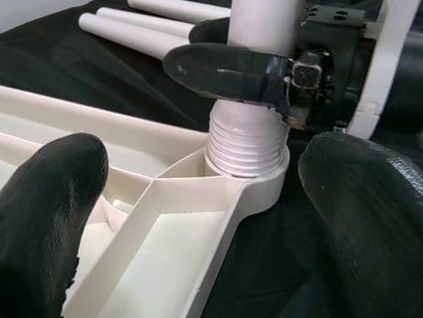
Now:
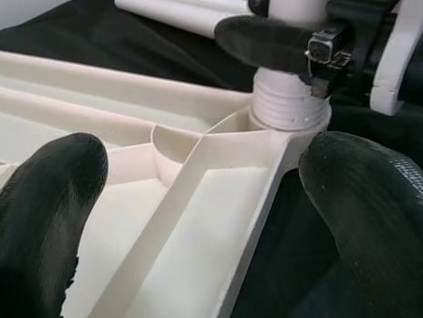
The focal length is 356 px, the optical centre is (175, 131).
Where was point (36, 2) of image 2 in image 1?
out of view
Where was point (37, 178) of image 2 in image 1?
on the gripper
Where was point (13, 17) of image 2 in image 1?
out of view
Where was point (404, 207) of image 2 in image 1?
on the gripper
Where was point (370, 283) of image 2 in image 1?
on the gripper
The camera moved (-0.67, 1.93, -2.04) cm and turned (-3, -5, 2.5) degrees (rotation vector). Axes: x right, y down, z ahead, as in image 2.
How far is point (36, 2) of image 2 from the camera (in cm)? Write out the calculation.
Match in image 1: out of view, so can't triangulate
Depth ≈ 55.2 cm
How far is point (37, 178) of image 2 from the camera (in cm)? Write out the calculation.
Match in image 1: it moves with the camera, so can't triangulate
Depth ≈ 7.2 cm
